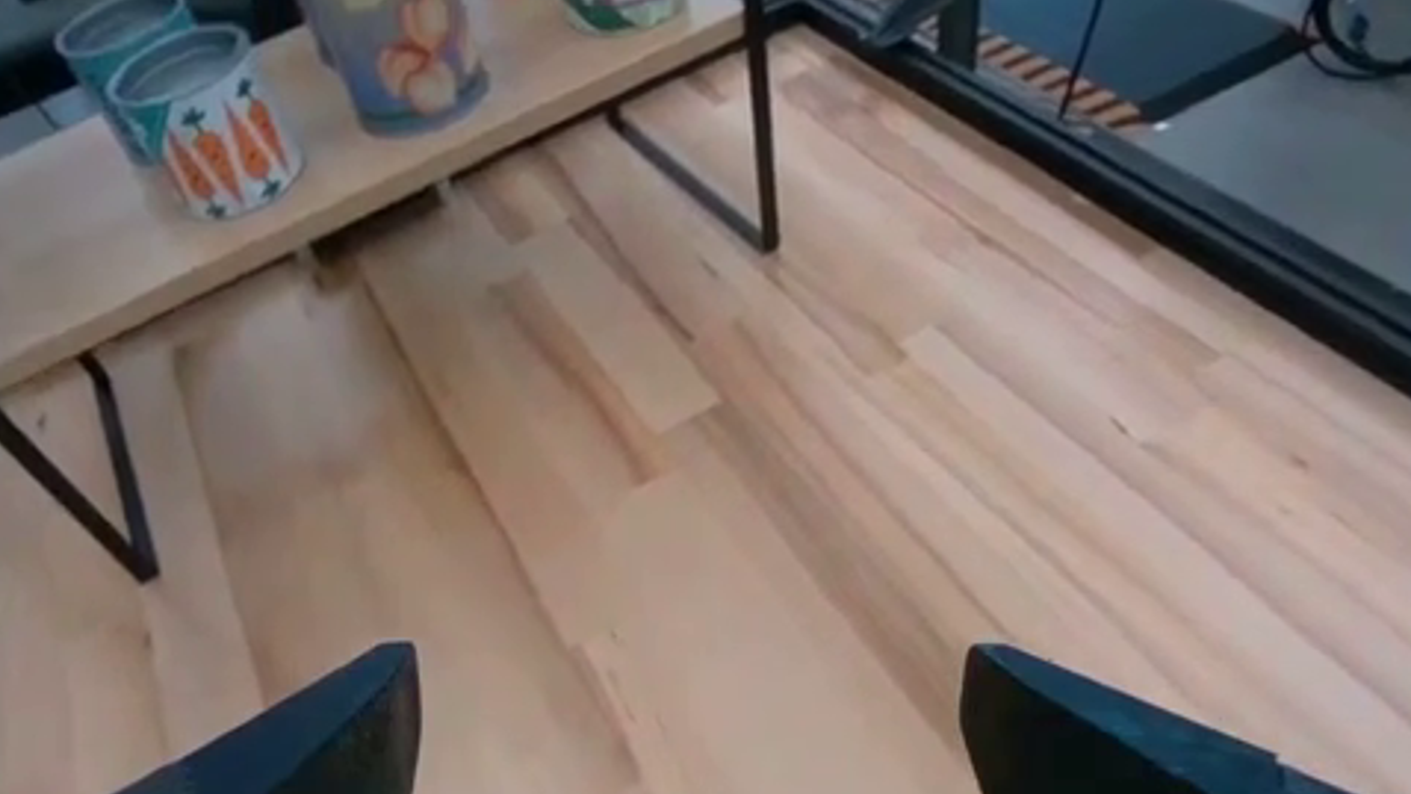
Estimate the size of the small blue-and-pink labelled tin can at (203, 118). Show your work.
Real size ≈ 8.6 cm
Edge pixels: (163, 38), (249, 210)
Size in pixels = sqrt((249 - 163)^2 + (210 - 38)^2) = 192 px
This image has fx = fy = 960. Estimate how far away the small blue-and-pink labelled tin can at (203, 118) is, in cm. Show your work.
Distance = focal length * real size / size in pixels = 960 * 8.6 / 192 = 43.0 cm
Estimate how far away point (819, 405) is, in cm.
49.9
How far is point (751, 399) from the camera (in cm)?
51.1
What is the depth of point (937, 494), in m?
0.451
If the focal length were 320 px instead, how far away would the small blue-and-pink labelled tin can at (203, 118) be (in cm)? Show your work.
Distance = focal length * real size / size in pixels = 320 * 8.6 / 192 = 14.3 cm
